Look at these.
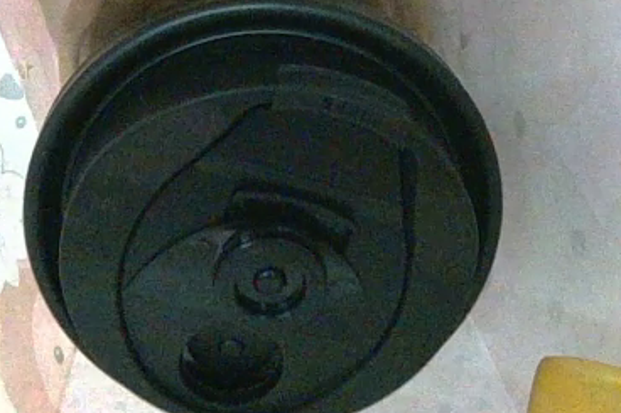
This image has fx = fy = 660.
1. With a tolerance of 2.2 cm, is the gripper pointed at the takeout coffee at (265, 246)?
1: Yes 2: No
1: Yes
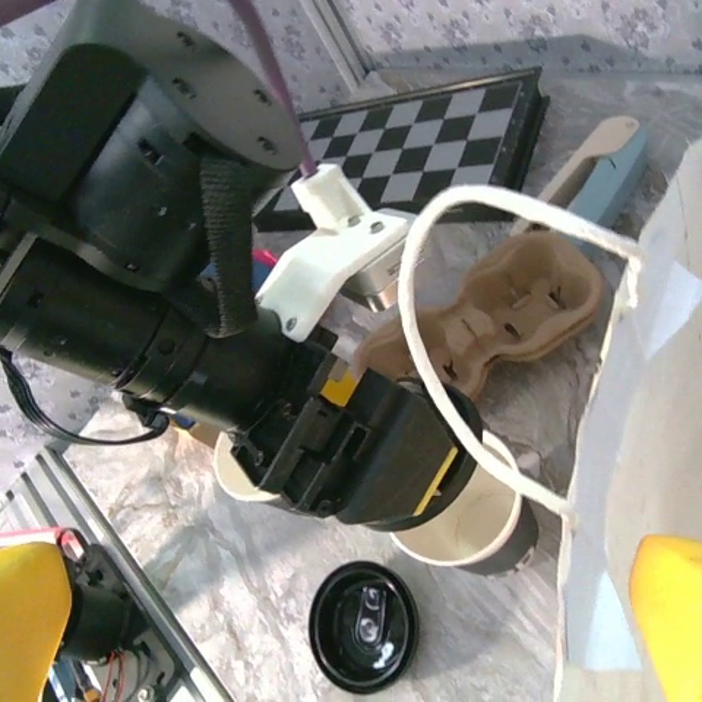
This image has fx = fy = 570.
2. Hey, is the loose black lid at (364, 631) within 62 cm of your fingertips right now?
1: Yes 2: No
1: Yes
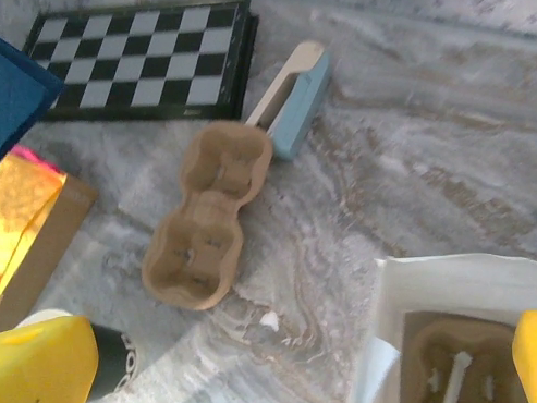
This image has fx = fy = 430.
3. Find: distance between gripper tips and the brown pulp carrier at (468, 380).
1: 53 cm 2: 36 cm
2: 36 cm
